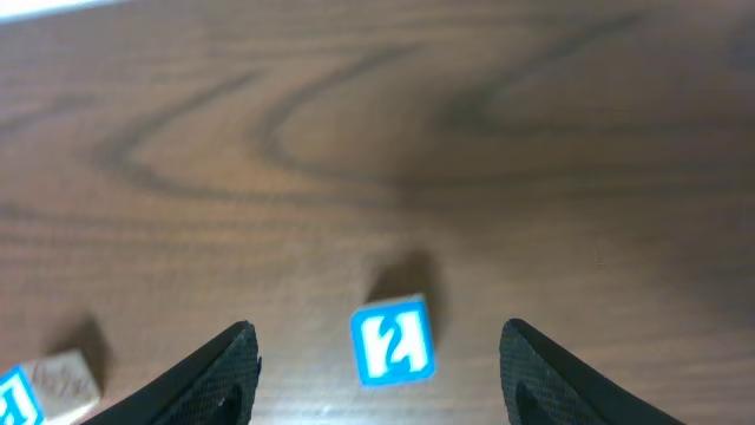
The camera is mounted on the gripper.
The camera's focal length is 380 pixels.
1. My fingers vs the blue-faced cube @ 392,337: how far apart, left to right in cm? Format: JSON Count left as positive.
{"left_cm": -0.7}
2. What is the forward (approach-axis) distance from the jaw tips to the blue-faced cube @ 392,337 in cm? Format: JSON
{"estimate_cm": 4.5}
3. Exercise: find the lateral displacement from the fingertips to the block @ 48,387. (in cm) Format: JSON Count left as positive.
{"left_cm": 15.1}
4. Seen from my wrist camera, is the block @ 48,387 above or below my line, and how far in cm? Format: JSON Positive means up.
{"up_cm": -7.7}
5. The block @ 48,387 — how far ahead of the fingertips along the approach axis in cm? Format: JSON
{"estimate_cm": 5.3}
